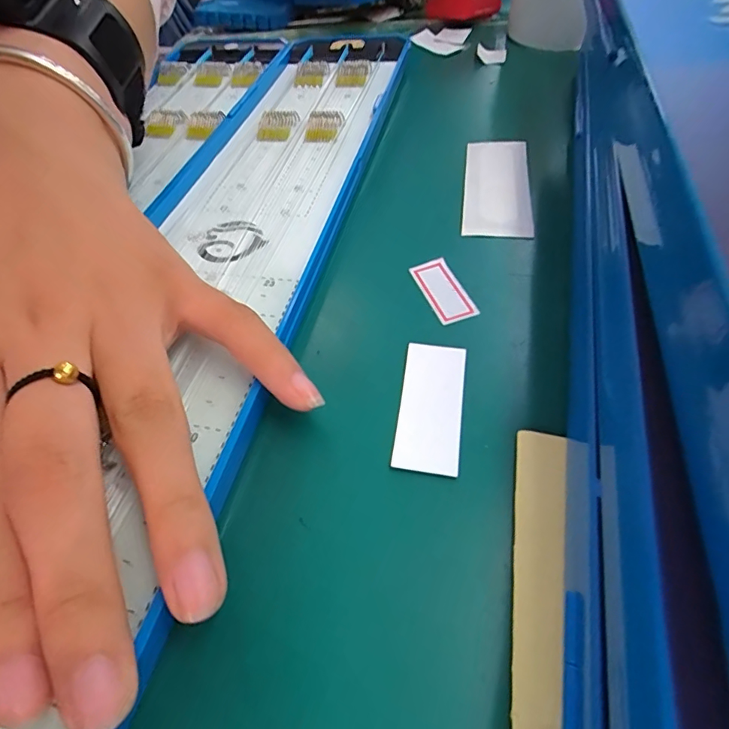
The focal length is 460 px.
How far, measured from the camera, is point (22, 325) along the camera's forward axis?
0.127 m

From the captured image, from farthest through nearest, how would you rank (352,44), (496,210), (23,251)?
(352,44) → (496,210) → (23,251)

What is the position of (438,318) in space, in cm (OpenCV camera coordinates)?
(2.8, -1.7, 17.1)

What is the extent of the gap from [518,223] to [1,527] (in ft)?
0.660

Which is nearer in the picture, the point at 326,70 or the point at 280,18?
the point at 326,70

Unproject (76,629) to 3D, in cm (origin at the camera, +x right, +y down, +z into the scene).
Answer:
(-5.8, 5.4, 9.3)

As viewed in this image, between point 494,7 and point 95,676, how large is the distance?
49.4 centimetres

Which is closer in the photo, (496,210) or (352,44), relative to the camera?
(496,210)

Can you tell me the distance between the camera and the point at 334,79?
1.004ft

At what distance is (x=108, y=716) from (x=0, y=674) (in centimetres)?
2.6

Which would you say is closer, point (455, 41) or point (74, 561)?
point (74, 561)

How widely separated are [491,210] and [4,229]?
0.605 feet

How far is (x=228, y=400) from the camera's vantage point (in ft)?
0.486

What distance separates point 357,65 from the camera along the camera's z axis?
309 mm

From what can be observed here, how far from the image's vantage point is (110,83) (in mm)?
195

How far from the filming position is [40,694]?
94 mm

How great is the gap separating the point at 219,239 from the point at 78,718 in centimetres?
17.1

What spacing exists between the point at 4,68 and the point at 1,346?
10.6 cm

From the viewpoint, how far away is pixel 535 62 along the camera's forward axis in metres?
0.320

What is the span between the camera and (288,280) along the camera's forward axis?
184 millimetres

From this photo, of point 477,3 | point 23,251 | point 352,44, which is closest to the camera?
point 23,251

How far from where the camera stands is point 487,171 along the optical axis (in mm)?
233

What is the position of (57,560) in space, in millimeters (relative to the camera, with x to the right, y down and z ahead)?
(-65, 42, 97)
